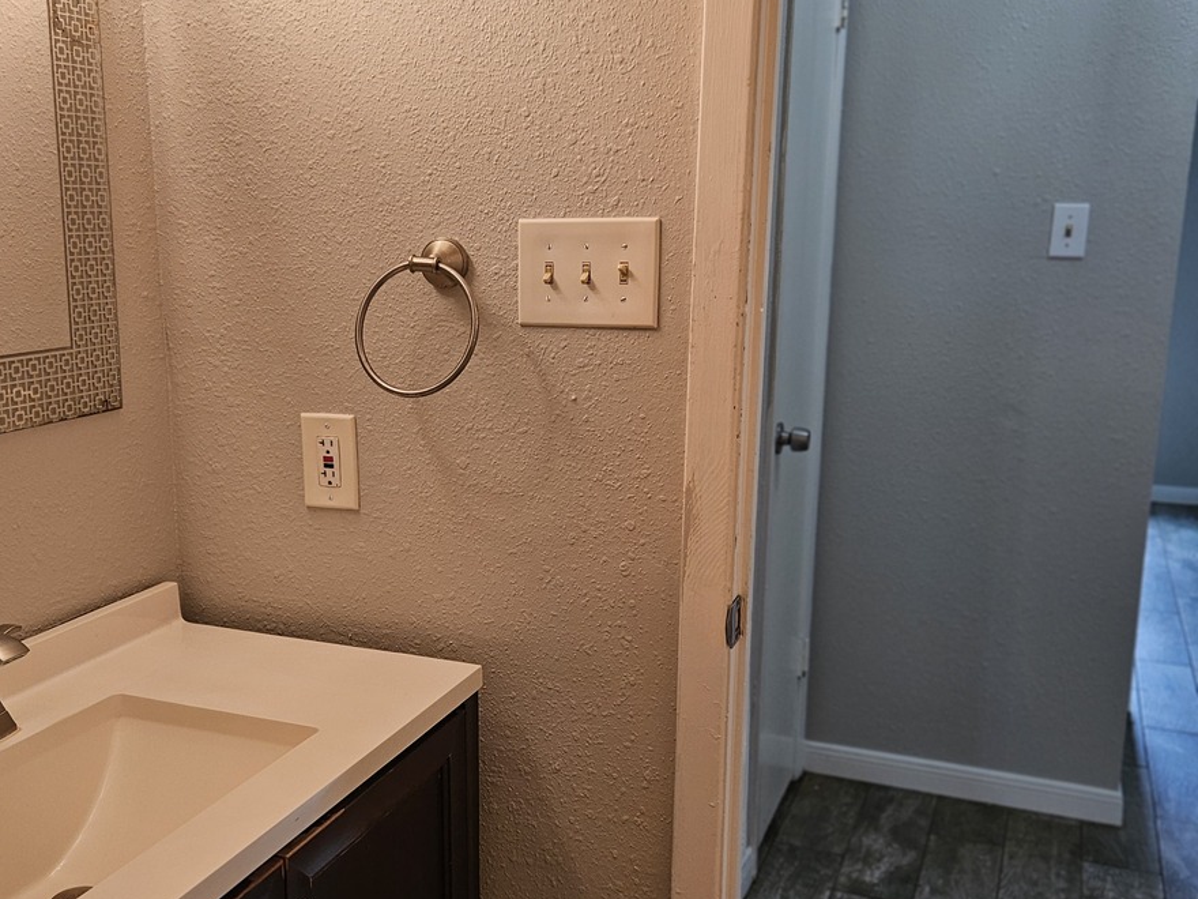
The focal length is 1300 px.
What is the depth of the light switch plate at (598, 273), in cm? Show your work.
Opposite edges: (518, 273), (659, 273)
Physical span ≈ 16.5 cm
Span in pixels = 659 - 518 = 141 px
Distance from the camera = focal length × physical span / span in pixels = 1300 × 16.5 / 141 = 152.1 cm
